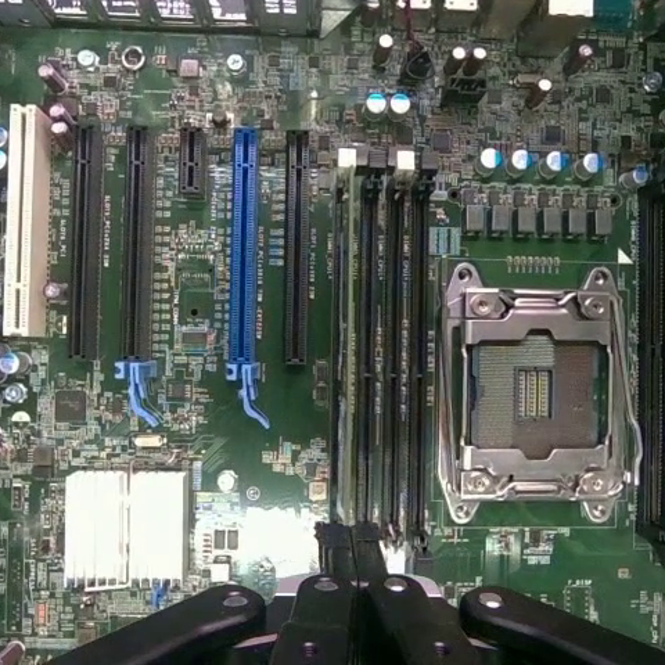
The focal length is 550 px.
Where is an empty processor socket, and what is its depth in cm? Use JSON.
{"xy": [532, 395], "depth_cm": 21.9}
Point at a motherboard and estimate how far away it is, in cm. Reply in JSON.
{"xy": [215, 417], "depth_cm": 21.6}
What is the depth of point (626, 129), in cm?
22.6
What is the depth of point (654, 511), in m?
0.218
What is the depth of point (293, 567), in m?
0.217
